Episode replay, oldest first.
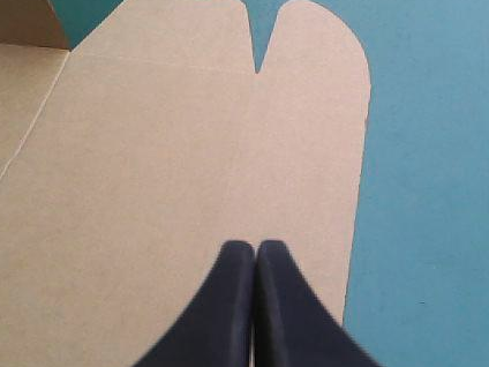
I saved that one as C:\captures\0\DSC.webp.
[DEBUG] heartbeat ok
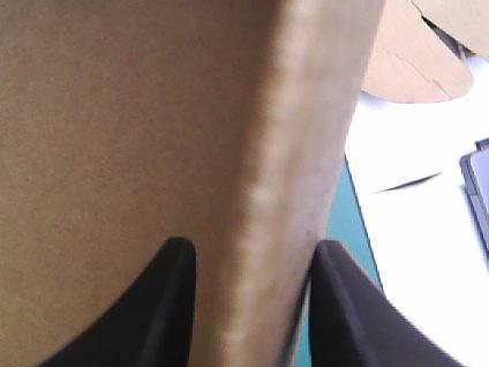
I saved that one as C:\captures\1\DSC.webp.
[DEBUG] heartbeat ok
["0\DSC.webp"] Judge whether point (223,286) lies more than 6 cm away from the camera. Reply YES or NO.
YES
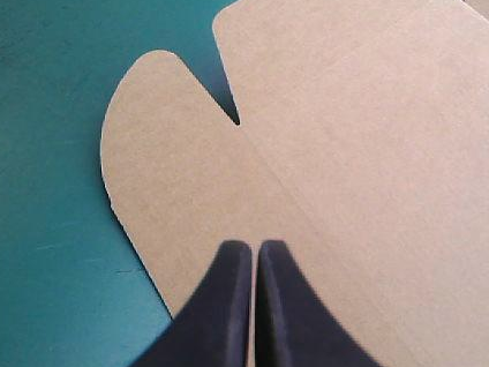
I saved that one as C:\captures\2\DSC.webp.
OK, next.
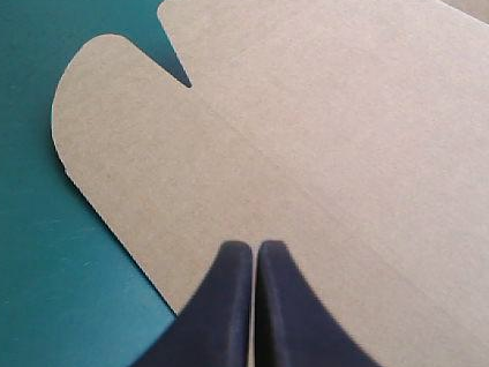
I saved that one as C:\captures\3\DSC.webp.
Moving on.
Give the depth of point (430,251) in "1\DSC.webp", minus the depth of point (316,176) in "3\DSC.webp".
7.8 cm
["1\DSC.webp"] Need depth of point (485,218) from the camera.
44.0 cm
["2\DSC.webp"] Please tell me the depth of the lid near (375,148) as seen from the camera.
36.7 cm
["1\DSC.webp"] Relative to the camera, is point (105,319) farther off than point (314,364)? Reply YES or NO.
NO
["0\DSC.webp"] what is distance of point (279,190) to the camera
44.3 cm
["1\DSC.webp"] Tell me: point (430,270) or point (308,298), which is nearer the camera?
Point (308,298)
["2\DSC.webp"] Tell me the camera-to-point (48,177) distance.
39.4 cm
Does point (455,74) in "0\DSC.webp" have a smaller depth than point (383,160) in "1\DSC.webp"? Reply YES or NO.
NO
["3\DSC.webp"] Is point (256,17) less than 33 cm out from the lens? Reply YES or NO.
NO
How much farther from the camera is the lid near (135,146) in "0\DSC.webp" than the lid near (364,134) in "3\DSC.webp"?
11.6 cm
